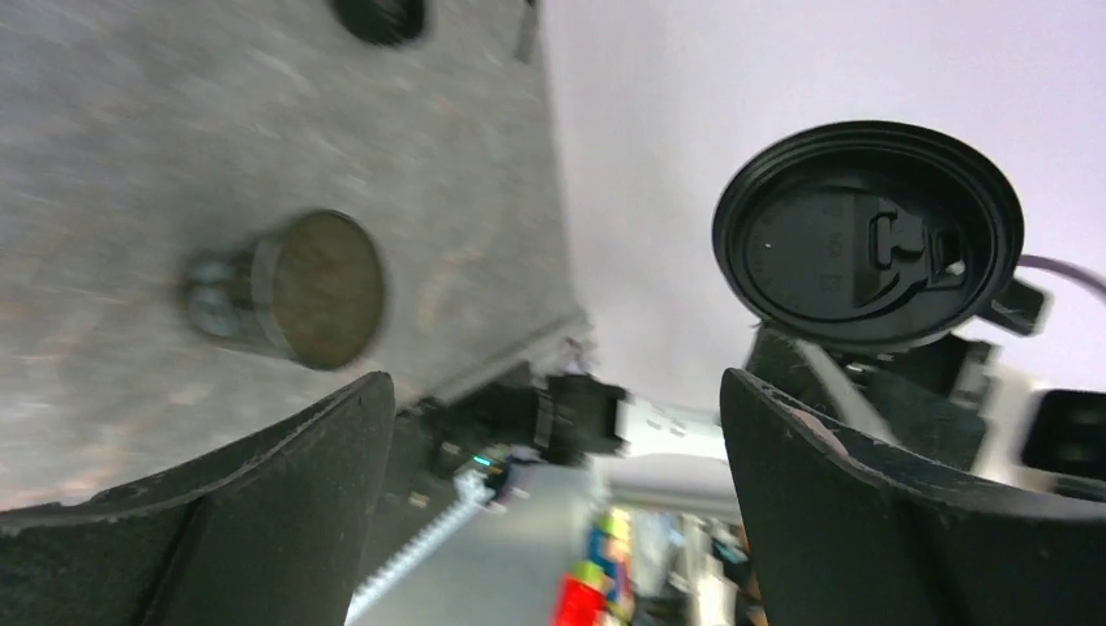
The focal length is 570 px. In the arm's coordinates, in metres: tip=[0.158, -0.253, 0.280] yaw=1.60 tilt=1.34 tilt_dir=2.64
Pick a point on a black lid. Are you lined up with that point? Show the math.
Black lid: at (869, 227)
Where the gripper would land if lowered straight down: (38, 387)
Gap right in the image ≈ 0.083 m
Gap up in the image ≈ 0.053 m
Image right, in the arm's axes = (cos(yaw), sin(yaw)) = (cos(1.60), sin(1.60)) = (-0.029, 1.000)
Image up, in the arm's axes = (-sin(yaw), cos(yaw)) = (-1.000, -0.029)
Move = gap right × image right + gap up × image up = 0.083 × (-0.029, 1.000) + 0.053 × (-1.000, -0.029) = (-0.055, 0.081) m
Goal = tip + move = (0.158, -0.253) + (-0.055, 0.081) = (0.103, -0.172) m
Length of the move = √((-0.055)² + 0.081²) = 0.098 m
Lined up (within 0.02 m)? 0.098 ≥ 0.02, so no
